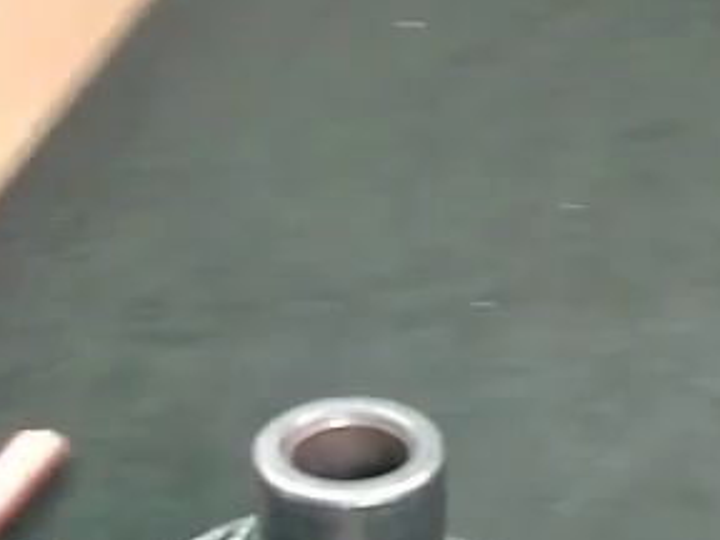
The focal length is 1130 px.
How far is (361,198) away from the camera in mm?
263

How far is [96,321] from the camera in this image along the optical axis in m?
0.26

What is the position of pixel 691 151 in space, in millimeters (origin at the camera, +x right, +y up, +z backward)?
(72, 26, -251)

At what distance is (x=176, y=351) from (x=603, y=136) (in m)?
0.11

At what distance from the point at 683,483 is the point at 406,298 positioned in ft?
0.23

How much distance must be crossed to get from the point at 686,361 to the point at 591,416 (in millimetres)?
22

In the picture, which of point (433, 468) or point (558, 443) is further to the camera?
point (558, 443)

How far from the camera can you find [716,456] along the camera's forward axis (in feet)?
0.67

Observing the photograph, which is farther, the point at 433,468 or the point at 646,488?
the point at 646,488

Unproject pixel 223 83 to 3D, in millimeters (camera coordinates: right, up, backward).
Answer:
(-35, 47, -296)

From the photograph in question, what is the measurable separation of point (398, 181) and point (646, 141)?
2.20 inches

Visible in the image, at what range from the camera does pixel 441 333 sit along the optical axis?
23.6 cm

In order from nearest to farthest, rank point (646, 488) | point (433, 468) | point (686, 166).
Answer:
point (433, 468), point (646, 488), point (686, 166)

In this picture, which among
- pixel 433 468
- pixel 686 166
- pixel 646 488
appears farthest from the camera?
pixel 686 166

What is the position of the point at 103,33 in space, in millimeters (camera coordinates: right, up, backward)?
(-68, 62, -309)

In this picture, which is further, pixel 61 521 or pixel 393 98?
pixel 393 98

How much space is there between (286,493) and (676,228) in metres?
0.16

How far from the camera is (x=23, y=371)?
0.829 feet

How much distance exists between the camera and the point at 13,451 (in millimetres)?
224

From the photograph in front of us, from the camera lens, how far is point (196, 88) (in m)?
0.30

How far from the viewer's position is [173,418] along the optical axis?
0.775 ft

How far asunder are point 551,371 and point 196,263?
0.09 m

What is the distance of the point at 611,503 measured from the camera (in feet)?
0.67
